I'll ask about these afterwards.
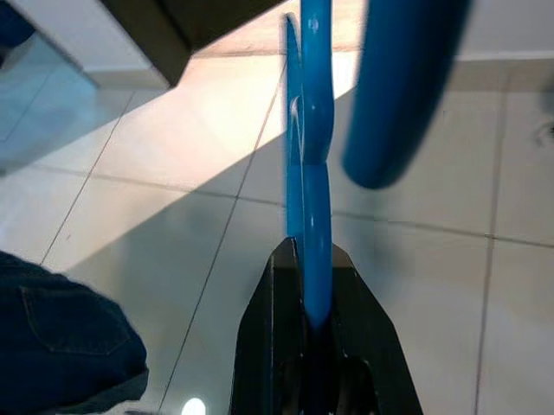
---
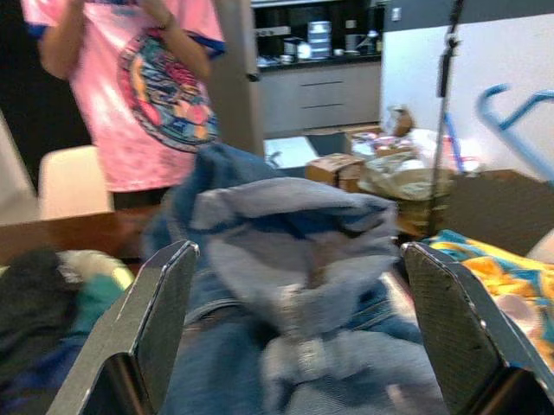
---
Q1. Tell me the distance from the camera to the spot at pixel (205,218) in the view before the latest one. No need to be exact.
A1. 89 cm

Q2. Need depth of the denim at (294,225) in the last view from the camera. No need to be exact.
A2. 26 cm

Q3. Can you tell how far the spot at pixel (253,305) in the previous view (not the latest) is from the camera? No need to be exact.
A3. 7 cm

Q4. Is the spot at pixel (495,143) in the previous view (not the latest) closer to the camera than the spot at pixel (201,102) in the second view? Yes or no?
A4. yes

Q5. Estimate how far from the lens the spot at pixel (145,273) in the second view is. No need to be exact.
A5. 9 cm

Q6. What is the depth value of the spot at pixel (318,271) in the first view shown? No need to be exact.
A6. 7 cm

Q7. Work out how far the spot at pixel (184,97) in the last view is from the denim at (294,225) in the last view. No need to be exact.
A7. 76 cm

